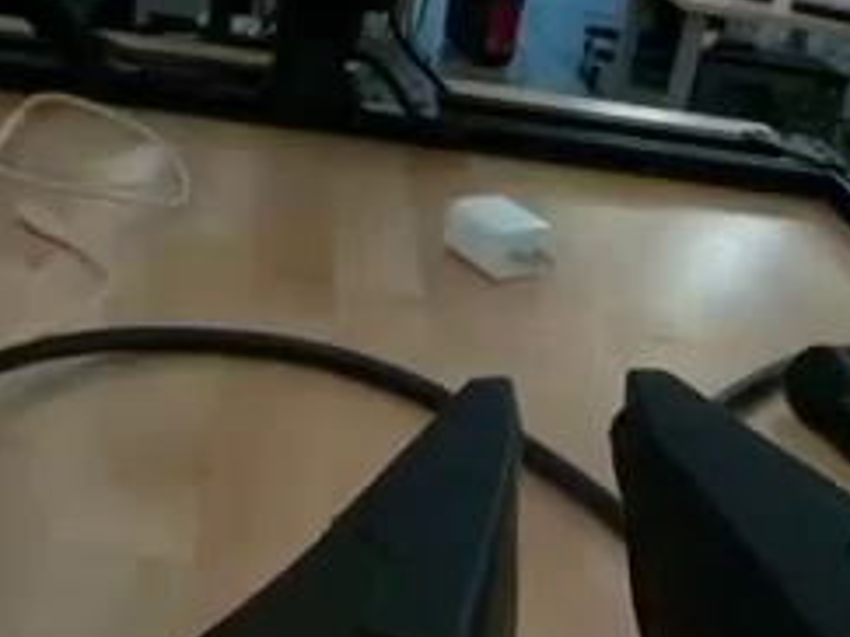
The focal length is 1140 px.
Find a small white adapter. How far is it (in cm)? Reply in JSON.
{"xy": [498, 239], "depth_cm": 59.2}
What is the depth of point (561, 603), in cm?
35.2
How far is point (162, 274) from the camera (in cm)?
50.9
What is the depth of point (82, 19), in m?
0.69
